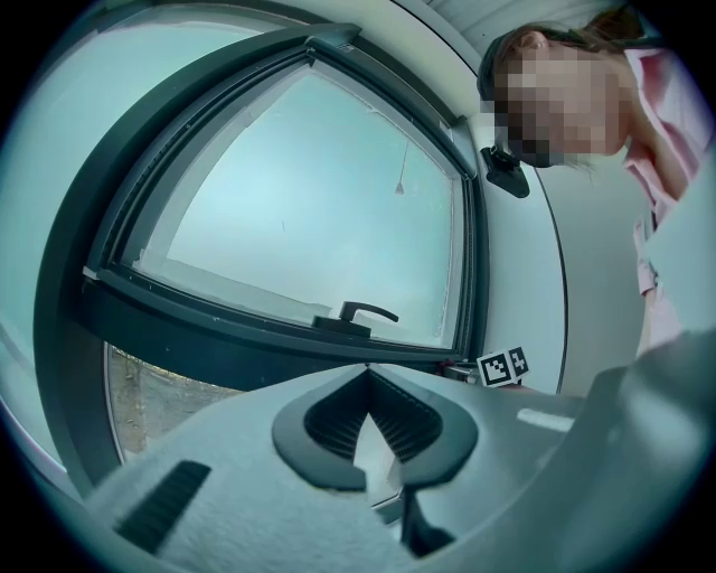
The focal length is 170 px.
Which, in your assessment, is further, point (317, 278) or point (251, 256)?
point (317, 278)

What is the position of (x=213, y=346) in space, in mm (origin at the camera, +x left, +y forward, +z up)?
(190, 168, -81)

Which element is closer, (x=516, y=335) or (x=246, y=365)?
(x=246, y=365)

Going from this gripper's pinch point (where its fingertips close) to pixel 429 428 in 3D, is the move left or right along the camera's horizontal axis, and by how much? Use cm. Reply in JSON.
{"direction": "right", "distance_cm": 2.2}

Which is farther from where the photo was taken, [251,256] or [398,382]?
[251,256]

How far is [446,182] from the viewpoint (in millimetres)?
646

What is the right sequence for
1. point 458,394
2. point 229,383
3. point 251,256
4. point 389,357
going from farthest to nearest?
point 389,357 > point 251,256 > point 229,383 > point 458,394

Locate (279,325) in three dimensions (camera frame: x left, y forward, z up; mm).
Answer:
(117, 223, -60)

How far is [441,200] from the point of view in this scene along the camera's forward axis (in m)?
0.597

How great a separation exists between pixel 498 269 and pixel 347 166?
595mm

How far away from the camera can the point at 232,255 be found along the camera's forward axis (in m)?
0.243

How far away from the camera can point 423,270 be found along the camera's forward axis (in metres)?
0.494

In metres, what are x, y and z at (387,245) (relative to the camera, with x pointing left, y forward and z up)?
(-0.066, 0.421, 0.096)

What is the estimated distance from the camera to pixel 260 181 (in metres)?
0.269

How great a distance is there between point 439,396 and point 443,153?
811mm

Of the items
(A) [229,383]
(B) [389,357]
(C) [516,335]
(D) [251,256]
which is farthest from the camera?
(C) [516,335]

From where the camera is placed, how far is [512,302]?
0.445 metres

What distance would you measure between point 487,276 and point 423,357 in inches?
15.39

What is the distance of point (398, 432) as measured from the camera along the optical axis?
7.7 centimetres

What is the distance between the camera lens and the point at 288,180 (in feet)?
0.979

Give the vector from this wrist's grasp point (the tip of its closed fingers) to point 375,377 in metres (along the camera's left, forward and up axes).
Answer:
(0.000, -0.015, -0.004)

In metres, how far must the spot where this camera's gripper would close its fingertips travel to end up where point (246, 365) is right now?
0.189

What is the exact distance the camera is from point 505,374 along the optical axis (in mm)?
231

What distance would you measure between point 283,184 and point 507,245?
2.367 feet

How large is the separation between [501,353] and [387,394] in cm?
30.2

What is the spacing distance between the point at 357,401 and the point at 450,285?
567mm

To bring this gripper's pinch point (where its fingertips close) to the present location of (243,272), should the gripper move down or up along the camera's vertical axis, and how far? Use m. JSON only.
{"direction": "up", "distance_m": 0.072}
